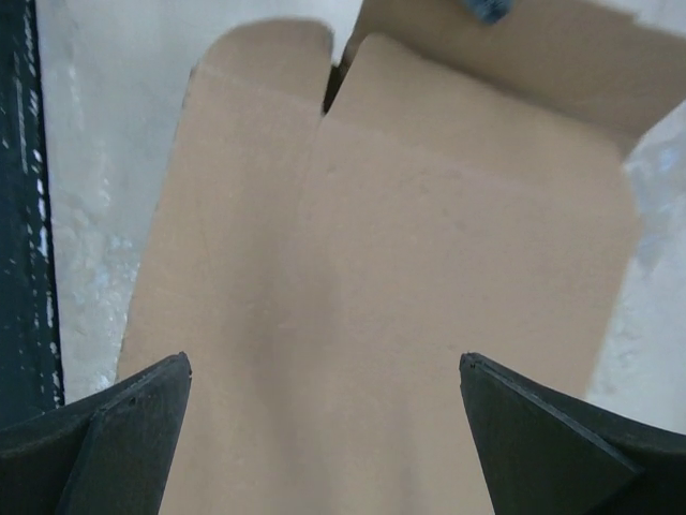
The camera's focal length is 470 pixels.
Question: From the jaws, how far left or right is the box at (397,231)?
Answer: right by 3.5 cm

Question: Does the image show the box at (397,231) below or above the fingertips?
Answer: above

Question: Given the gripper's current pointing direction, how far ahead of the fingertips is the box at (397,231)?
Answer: 8.8 cm

